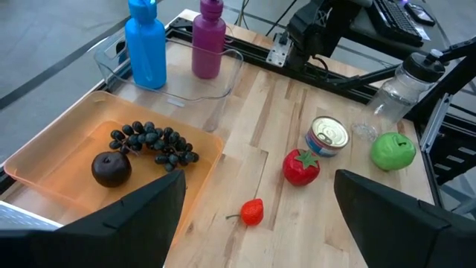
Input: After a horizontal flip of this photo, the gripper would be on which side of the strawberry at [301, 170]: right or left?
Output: right
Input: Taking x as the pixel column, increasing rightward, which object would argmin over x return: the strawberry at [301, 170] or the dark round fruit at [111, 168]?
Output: the dark round fruit
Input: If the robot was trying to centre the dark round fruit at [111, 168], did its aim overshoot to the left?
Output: no
